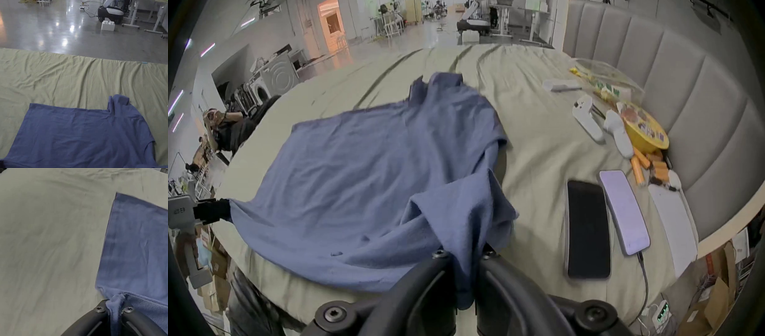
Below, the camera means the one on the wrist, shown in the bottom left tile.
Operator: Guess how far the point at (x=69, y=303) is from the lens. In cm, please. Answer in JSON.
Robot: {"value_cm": 19}
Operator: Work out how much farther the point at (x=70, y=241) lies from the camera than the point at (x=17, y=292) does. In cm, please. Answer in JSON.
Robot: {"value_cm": 7}
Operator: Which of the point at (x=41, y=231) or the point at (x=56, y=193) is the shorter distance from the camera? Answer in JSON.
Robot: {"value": "point at (x=41, y=231)"}
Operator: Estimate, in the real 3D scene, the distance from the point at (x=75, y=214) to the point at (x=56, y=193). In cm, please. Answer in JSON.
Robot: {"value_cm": 14}
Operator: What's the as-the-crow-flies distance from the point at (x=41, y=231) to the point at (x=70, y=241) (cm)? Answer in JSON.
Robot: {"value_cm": 8}
